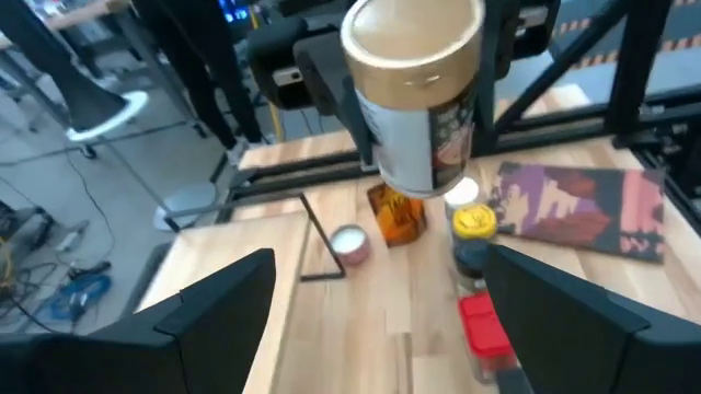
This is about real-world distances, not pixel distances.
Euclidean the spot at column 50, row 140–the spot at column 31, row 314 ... 245.9 centimetres
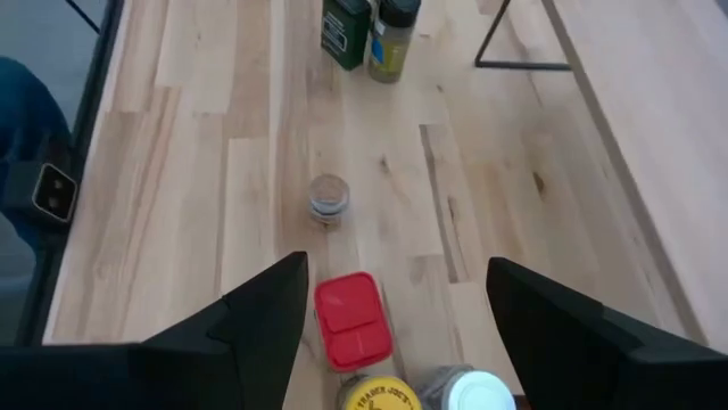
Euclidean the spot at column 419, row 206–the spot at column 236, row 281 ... 20.3 centimetres
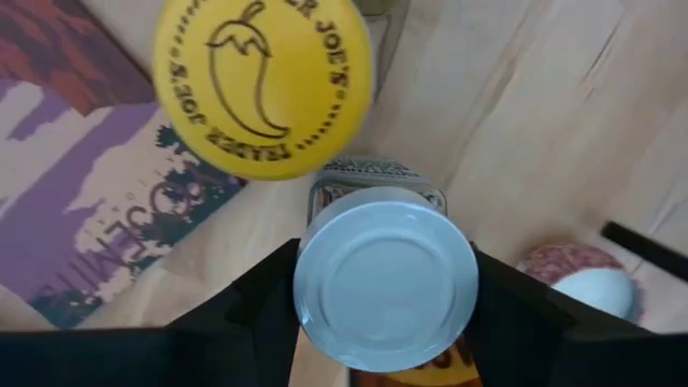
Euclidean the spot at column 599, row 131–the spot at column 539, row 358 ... 17.1 centimetres
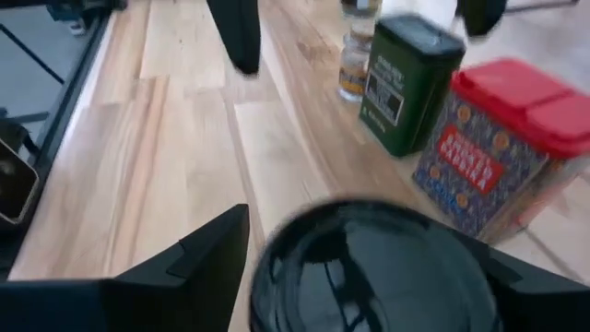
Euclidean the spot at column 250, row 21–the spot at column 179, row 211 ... 14.3 centimetres
